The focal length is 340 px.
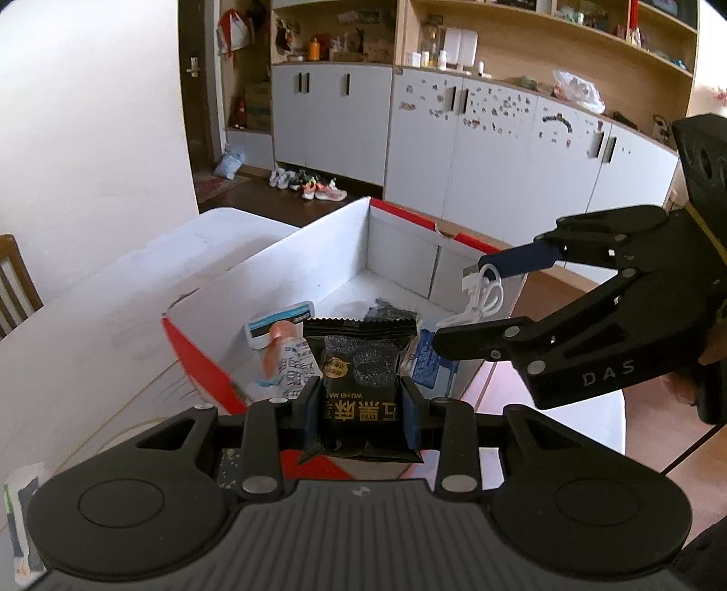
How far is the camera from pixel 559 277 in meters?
1.740

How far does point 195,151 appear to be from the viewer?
103.62 inches

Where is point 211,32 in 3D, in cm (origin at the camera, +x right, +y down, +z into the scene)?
(-126.6, -223.8, 193.7)

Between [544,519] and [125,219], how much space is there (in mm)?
1312

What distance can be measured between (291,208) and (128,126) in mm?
1424

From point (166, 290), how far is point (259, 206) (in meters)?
1.984

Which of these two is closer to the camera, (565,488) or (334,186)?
(565,488)

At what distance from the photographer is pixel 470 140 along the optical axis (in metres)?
1.650

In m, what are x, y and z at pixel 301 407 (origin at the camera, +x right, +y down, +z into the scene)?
(-0.019, 0.033, 0.099)

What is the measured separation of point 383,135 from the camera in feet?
6.298

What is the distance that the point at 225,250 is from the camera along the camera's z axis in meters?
0.488

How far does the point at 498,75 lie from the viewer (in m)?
1.565

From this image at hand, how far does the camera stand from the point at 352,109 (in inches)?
75.38

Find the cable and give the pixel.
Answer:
(484, 291)

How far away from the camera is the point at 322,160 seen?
89.05 inches

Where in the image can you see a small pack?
(18, 500)

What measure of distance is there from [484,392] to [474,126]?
171.5cm

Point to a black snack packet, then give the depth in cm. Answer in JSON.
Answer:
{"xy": [361, 364], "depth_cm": 12.3}

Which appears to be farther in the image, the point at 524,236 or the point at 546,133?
the point at 524,236

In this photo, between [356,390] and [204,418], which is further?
[356,390]

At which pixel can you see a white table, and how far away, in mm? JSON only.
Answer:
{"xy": [91, 328], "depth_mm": 343}
